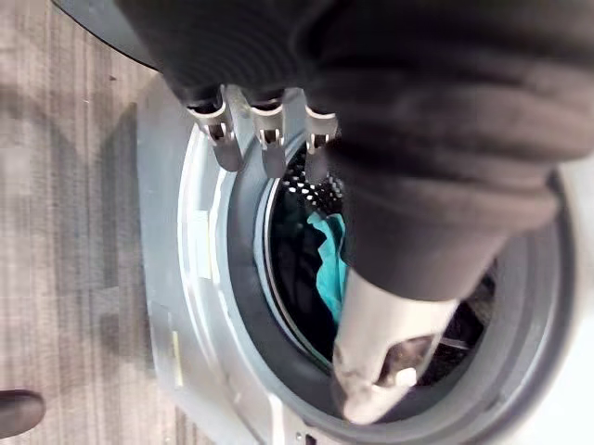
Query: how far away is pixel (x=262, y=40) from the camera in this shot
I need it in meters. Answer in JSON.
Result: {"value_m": 0.065}
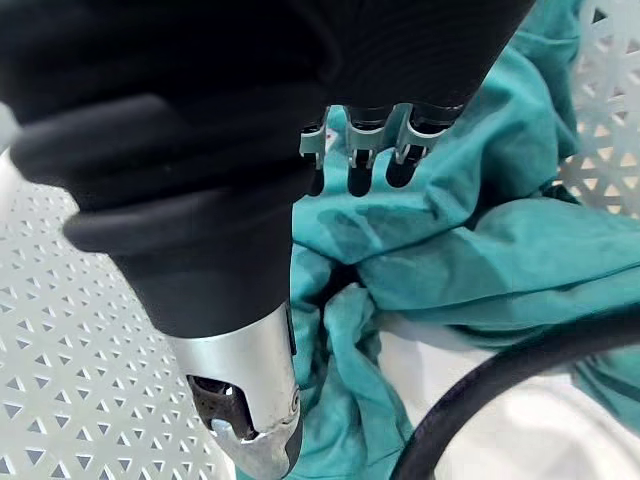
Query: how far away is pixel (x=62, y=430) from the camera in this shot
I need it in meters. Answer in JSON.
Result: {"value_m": 0.126}
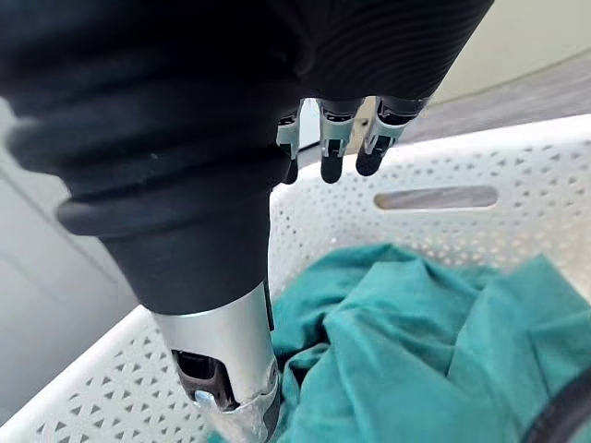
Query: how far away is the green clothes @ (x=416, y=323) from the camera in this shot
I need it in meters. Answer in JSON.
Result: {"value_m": 0.168}
